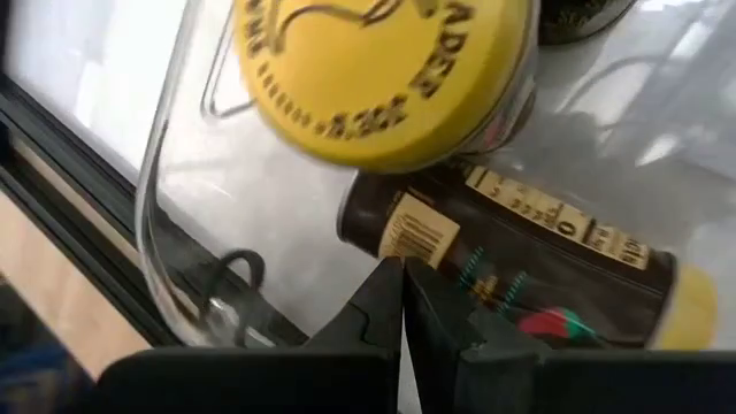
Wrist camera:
Input: Camera-to-pixel x=628, y=22 range?
Output: 13.9 centimeters
Input: Pixel x=628, y=22 to pixel x=55, y=261, how far?
Output: 44.2 centimeters
Input: Can you tell how far pixel x=574, y=306 is from the camera?
Output: 9.7 centimeters
Input: What distance is pixel x=606, y=391 from the camera at?
Output: 3.5 centimeters
Input: pixel x=613, y=216 further than 34 centimeters from cam
Write 1 for yes and 0 for no.
Output: 0
